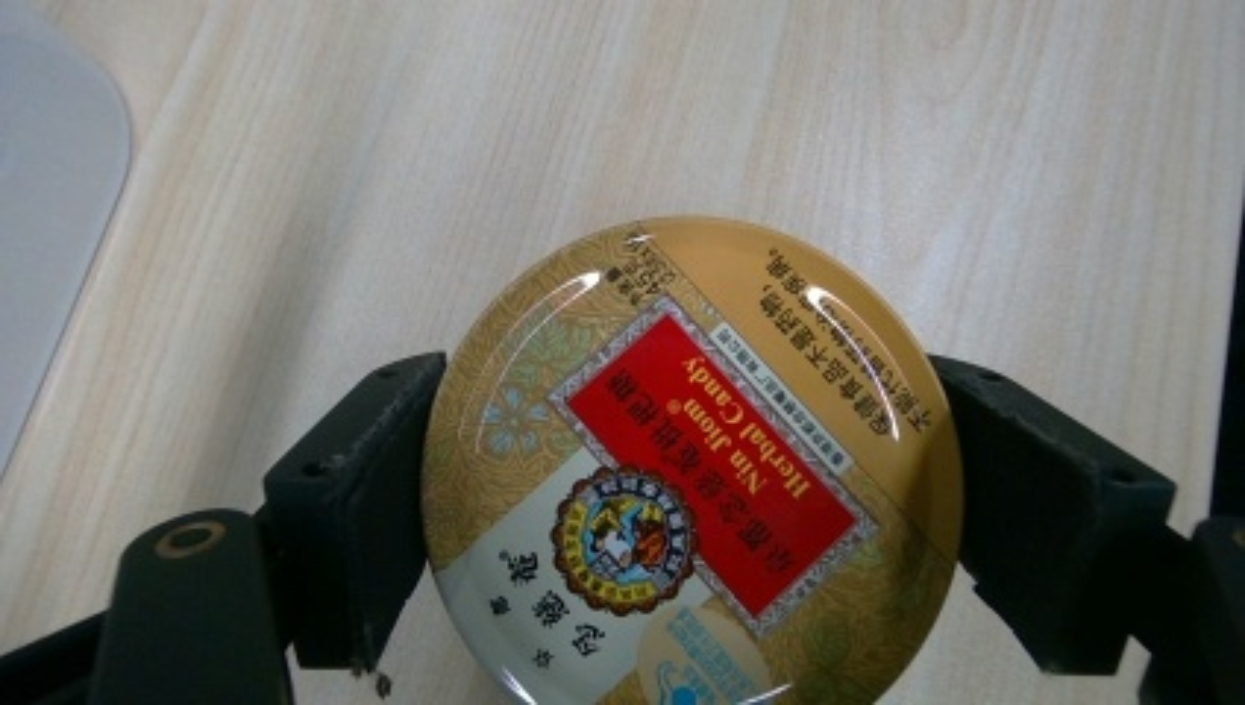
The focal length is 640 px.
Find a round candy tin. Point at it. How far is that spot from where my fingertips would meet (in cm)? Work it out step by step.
Where the fingertips would meet: at (677, 395), depth ~ 11.4 cm
Round candy tin: at (694, 500), depth ~ 7.7 cm
Forward = object depth - fingertip depth = 7.7 - 11.4 = -3.7 cm
Right of the fingertips ~ -0.1 cm
Down from the fingertips ~ 1.0 cm
Straight-line distance = sqrt(forward**2 + right**2 + down**2) = sqrt((-3.7)**2 + (-0.1)**2 + 1.0**2) = 3.8 cm
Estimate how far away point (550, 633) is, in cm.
7.7
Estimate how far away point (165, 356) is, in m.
0.13
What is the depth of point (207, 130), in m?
0.14
